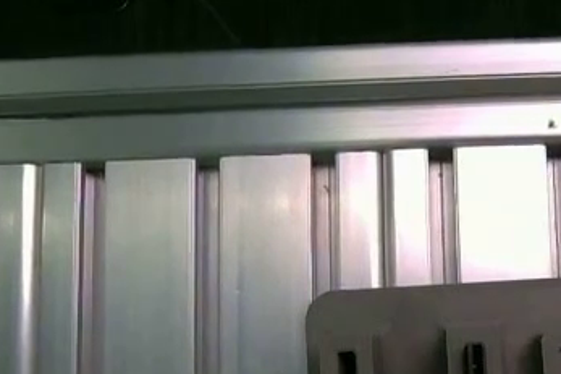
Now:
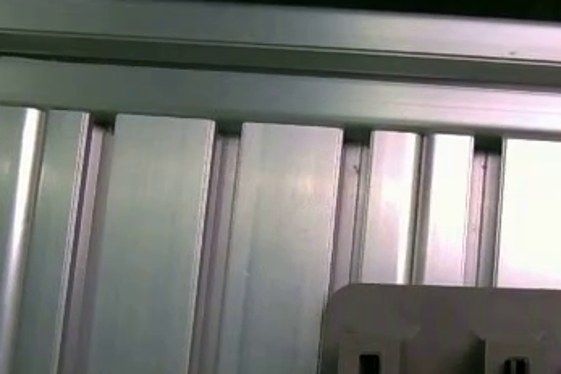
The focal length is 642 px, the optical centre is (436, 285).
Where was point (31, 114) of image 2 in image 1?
[28, 169]
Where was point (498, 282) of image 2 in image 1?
[462, 277]
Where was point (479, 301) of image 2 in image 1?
[439, 297]
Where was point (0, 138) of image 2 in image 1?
[2, 194]
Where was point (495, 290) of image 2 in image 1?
[459, 283]
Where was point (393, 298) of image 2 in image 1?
[363, 301]
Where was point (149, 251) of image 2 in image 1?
[148, 281]
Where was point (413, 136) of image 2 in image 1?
[373, 154]
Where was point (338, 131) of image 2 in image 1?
[306, 157]
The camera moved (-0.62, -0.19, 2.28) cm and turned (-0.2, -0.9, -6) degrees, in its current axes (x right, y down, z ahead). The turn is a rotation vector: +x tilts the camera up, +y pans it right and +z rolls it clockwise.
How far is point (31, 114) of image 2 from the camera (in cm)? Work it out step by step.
In image 1: (28, 169)
Lens distortion: too large to triangulate
Estimated depth ≈ 18.6 cm
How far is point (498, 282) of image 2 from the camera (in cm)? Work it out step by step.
In image 1: (462, 277)
Lens distortion: small
Corrected for the turn = (462, 277) rotated by (0.2, 0.9, 6) degrees = (473, 278)
Parallax in x = 473 − 498 = -25 px
Pixels from centre = 473 − 436 = 37 px
Depth = (focal length × move right − pixels from centre × move ahead) ÷ parallax = (642 × (-0.62) − 37 × 2.28) ÷ (-25) = (-398.04 − 84.36) ÷ (-25) = -482.4 ÷ (-25) = 19.3 cm
